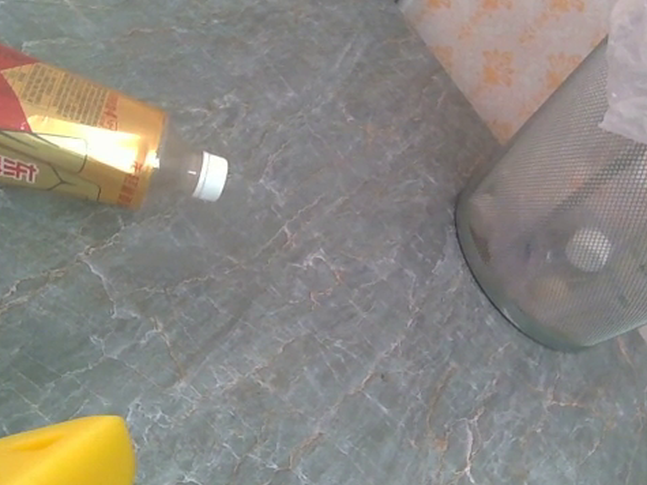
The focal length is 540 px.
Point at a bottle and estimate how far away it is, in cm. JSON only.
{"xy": [44, 127], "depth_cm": 27.3}
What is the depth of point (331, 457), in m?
0.330
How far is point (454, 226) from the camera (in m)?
0.527
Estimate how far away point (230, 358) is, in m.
0.328
